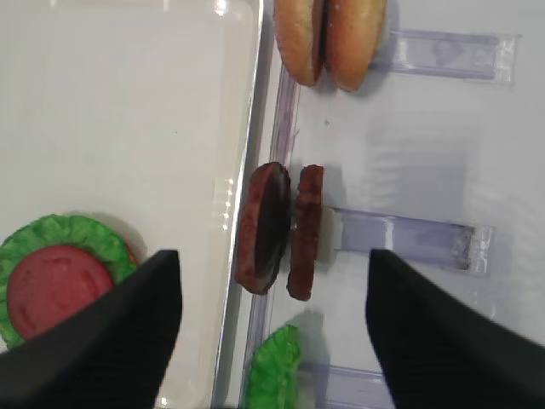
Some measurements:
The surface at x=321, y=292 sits 33.6 centimetres from the camera.
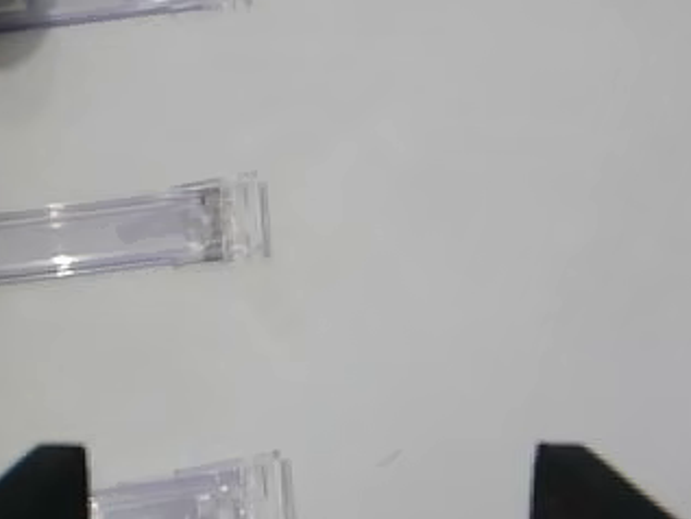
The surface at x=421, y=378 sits 37.1 centimetres from the camera.
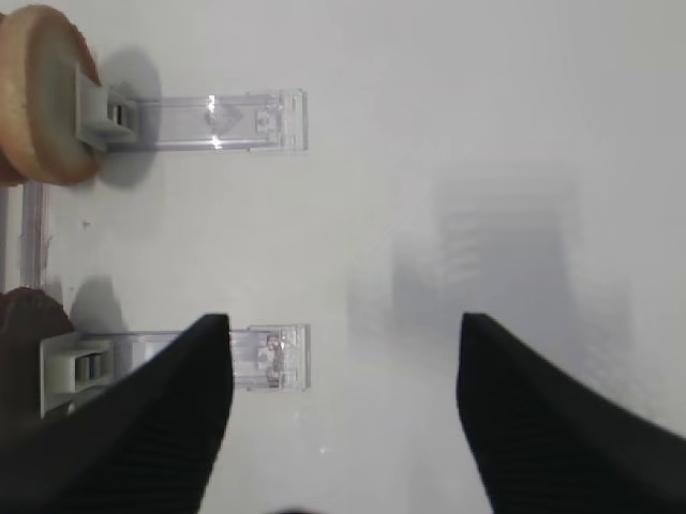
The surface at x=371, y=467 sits 31.4 centimetres from the camera.
